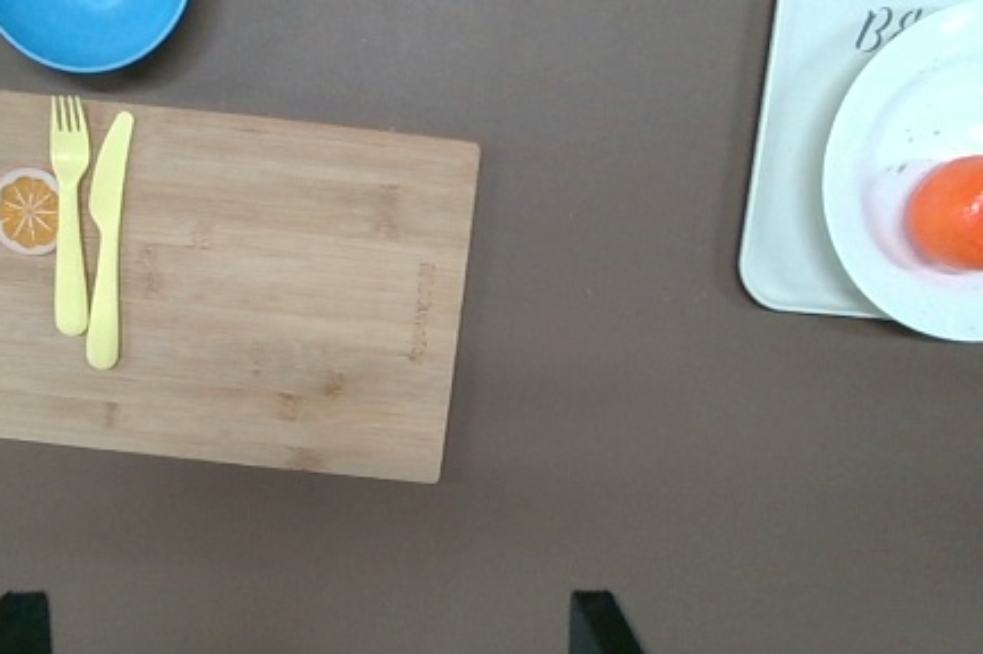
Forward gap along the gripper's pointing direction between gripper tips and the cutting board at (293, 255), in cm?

43.4 cm from the fingertips.

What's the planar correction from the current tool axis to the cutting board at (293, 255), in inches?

It's 1.6 in to the left and 1.5 in up.

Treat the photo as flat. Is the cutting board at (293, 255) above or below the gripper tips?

In the photo, the cutting board at (293, 255) is above the gripper tips.

